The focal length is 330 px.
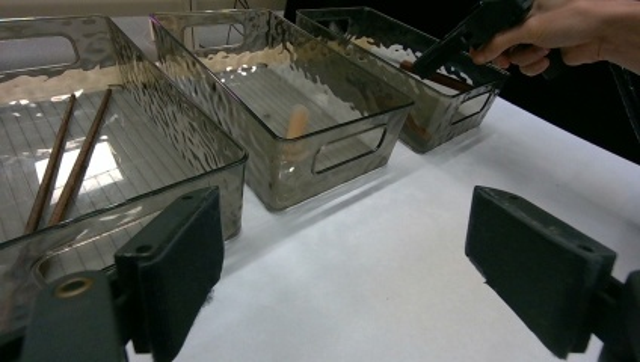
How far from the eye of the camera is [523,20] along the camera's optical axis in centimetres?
31.5

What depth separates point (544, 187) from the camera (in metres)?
0.374

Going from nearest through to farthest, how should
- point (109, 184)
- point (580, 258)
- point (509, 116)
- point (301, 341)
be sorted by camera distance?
point (580, 258), point (301, 341), point (109, 184), point (509, 116)

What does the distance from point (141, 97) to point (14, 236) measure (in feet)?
0.551

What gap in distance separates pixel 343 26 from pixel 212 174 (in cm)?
44.0

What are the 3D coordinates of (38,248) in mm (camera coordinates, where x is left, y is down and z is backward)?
(124, 29, -143)

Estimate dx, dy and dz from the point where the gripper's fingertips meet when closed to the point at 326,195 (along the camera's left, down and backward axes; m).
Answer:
(0.003, 0.005, -0.189)

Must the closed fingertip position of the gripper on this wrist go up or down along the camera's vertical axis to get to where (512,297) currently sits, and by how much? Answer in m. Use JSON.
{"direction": "down", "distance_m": 0.022}

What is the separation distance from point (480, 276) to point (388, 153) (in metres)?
0.142

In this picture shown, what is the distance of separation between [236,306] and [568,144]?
1.639 feet

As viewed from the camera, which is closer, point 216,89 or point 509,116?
point 216,89

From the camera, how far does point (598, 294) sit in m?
0.063

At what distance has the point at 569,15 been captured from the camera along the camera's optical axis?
296 mm

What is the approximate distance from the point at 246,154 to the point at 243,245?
0.078 metres

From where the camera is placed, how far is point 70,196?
24.5 cm

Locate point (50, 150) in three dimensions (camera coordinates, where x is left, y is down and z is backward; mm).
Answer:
(233, -27, -281)

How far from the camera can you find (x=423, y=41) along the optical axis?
1.600 feet

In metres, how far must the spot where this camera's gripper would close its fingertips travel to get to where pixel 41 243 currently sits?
0.137

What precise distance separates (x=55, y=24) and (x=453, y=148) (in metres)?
0.436

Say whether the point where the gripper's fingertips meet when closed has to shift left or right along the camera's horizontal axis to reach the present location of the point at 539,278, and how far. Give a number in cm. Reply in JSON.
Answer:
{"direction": "right", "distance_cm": 3.9}

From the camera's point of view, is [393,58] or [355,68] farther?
[393,58]

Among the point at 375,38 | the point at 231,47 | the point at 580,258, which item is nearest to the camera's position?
the point at 580,258

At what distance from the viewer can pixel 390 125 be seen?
0.300 meters

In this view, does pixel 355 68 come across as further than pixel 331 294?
Yes

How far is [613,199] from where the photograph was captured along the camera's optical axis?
379 millimetres

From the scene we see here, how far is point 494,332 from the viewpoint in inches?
9.07

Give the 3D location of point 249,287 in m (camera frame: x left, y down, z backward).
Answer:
(0.048, 0.072, -0.223)
